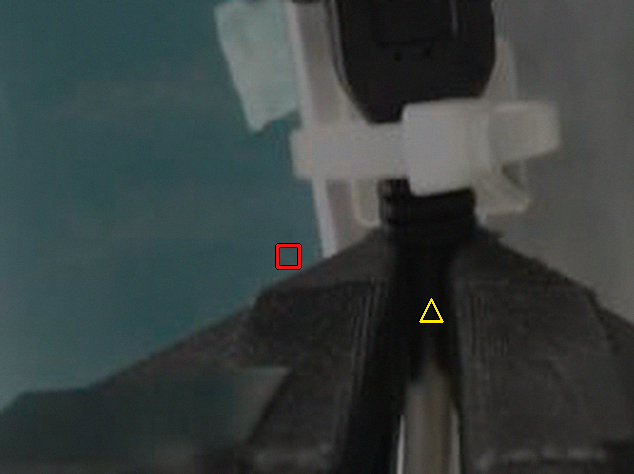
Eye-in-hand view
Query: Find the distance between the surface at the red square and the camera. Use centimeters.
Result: 21.1
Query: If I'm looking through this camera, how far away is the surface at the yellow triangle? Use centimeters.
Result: 15.6
